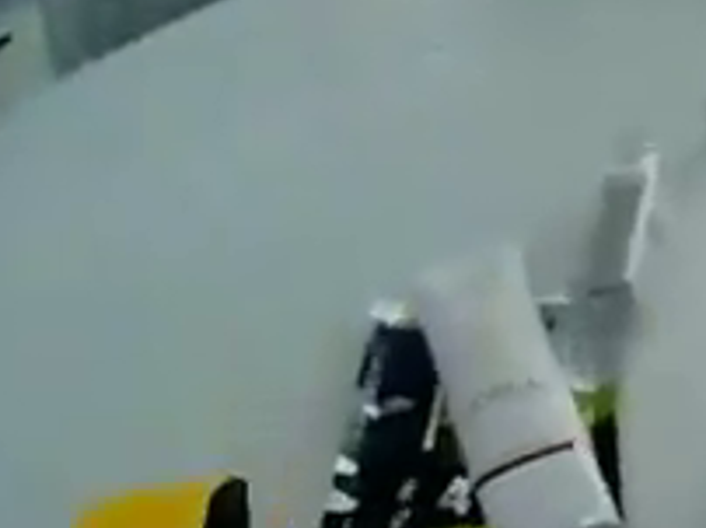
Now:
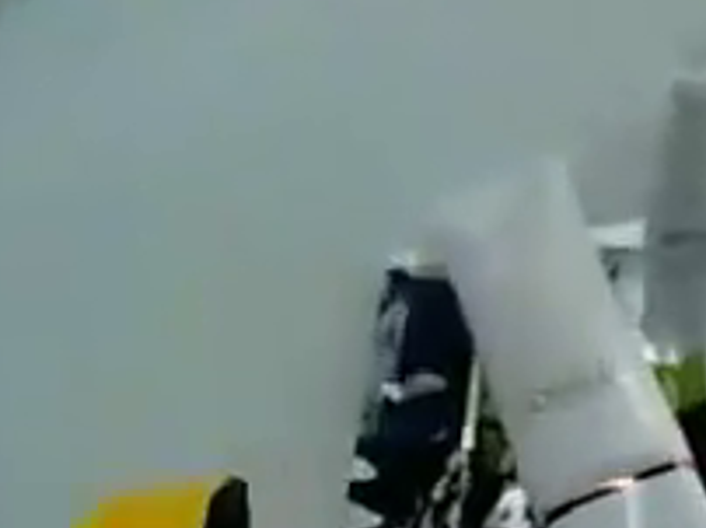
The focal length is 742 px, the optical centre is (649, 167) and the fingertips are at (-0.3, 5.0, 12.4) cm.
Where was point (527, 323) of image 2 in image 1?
[475, 351]
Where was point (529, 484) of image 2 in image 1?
[470, 469]
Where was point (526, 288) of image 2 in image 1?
[477, 328]
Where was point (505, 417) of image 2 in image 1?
[456, 424]
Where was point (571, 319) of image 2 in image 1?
[508, 345]
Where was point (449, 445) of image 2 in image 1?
[413, 448]
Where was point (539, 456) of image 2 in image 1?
[476, 442]
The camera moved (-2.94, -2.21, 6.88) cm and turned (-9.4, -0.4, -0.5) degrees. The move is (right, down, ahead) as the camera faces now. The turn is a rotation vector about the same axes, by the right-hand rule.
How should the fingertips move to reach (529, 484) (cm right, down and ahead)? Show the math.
In image 1: (470, 469)
Lens distortion: noticeable, but triangulation still works here
With the camera's turn undone = (470, 469) rotated by (9.4, 0.4, 0.5) degrees = (482, 333)
Parallax in y = 333 - 484 = -151 px
Pixels from centre = 333 - 167 = 166 px
Depth = (focal length * move down - pixels from centre * move ahead) / parallax = (742 * (-2.21) - 166 * 6.88) / (-151) = (-1639.82 - 1142.08) / (-151) = -2781.9 / (-151) = 18.4 cm
Right of the camera ≈ -3.2 cm
Down from the camera ≈ 8.5 cm
From the fingertips = (right, down, depth) - fingertips = (-3.2, 8.5, 18.4) - (-0.3, 5.0, 12.4) = (-2.9, 3.5, 6.0) cm
Would the fingertips close on that exact spot? no
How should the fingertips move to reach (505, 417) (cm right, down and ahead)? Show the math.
In image 1: (456, 424)
Lens distortion: noticeable, but triangulation still works here
With the camera's turn undone = (456, 424) rotated by (9.4, 0.4, 0.5) degrees = (468, 292)
Parallax in y = 292 - 417 = -125 px
Pixels from centre = 292 - 167 = 125 px
Depth = (focal length * move down - pixels from centre * move ahead) / parallax = (742 * (-2.21) - 125 * 6.88) / (-125) = (-1639.82 - 860) / (-125) = -2499.82 / (-125) = 20.0 cm
Right of the camera ≈ -4.1 cm
Down from the camera ≈ 7.1 cm
From the fingertips = (right, down, depth) - fingertips = (-4.1, 7.1, 20.0) - (-0.3, 5.0, 12.4) = (-3.8, 2.1, 7.6) cm
Would the fingertips close on that exact spot? no
